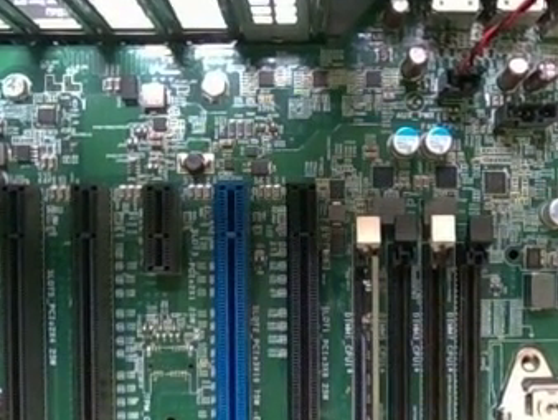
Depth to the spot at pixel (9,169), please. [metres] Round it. It's 0.20 m away.
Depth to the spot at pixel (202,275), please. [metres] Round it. It's 0.19 m away.
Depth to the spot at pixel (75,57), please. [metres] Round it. It's 0.20 m away.
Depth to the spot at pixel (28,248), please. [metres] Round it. It's 0.19 m away.
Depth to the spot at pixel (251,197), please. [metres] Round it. It's 0.20 m away.
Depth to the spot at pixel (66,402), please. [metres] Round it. It's 0.19 m away.
